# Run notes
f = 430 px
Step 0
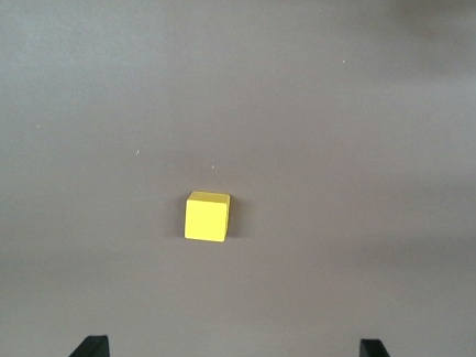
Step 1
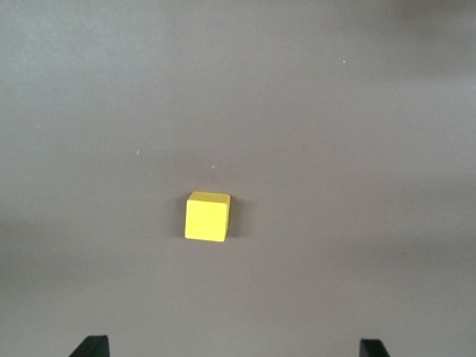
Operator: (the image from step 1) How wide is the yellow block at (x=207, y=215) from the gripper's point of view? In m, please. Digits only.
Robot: 0.055
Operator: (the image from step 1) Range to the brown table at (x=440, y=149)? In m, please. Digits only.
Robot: 0.549
